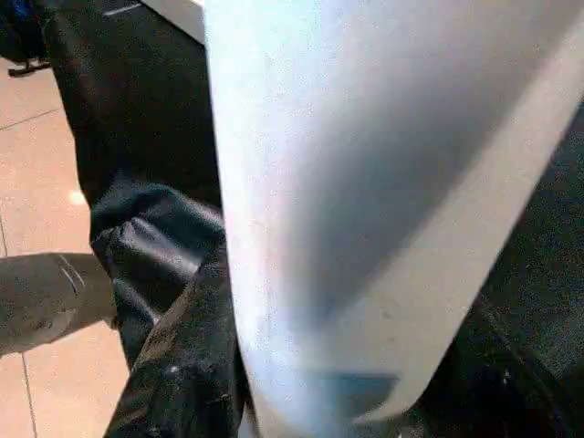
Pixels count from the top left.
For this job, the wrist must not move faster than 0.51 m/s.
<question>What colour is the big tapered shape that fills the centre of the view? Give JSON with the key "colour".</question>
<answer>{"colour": "white"}</answer>
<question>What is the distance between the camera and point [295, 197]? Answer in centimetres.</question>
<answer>4.6 cm.</answer>
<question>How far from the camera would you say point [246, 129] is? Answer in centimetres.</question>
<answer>4.4 cm.</answer>
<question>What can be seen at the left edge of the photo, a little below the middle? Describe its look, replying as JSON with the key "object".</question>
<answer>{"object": "grey-brown cylindrical shape"}</answer>
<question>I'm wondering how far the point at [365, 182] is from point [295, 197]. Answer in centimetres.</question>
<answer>0.9 cm.</answer>
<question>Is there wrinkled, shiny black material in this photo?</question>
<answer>Yes, there is wrinkled, shiny black material in view.</answer>
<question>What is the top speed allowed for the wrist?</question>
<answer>0.51 m/s</answer>
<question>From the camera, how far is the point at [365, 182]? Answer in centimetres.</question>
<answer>4.4 cm.</answer>
